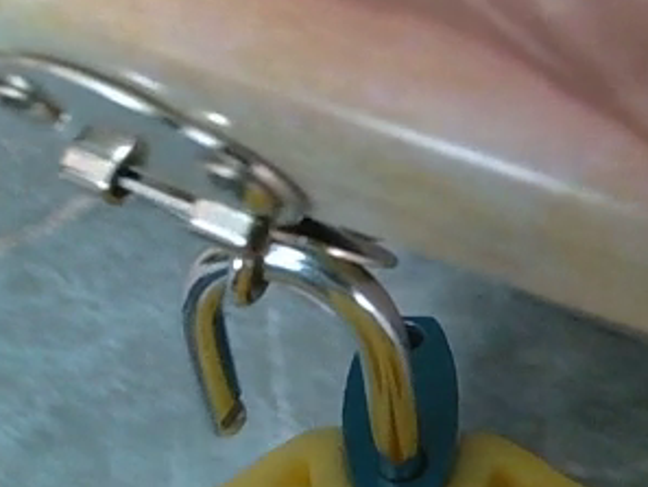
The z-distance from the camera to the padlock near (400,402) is 78 millimetres.
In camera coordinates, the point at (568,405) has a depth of 112 millimetres.
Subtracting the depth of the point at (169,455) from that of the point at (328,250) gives -59 millimetres.
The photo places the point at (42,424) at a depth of 138 millimetres.
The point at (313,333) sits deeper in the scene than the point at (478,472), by 42 millimetres.
